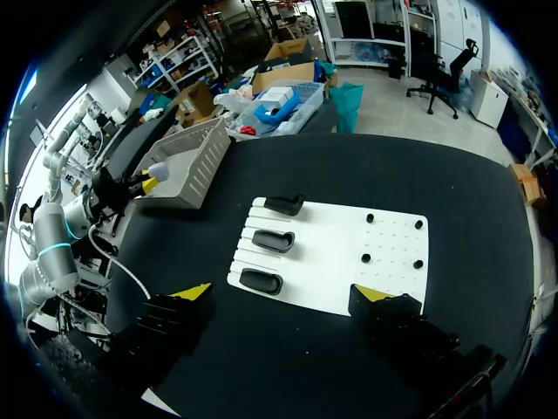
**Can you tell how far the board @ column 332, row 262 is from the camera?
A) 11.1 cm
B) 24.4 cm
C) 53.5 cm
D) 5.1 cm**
B)

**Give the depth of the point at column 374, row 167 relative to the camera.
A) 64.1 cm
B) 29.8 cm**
B)

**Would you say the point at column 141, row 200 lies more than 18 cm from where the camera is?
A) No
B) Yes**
B)

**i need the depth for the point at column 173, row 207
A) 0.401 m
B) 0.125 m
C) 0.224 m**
A)

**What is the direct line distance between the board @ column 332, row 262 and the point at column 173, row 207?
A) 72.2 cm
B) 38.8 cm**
B)

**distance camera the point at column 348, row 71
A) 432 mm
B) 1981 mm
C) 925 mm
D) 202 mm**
B)

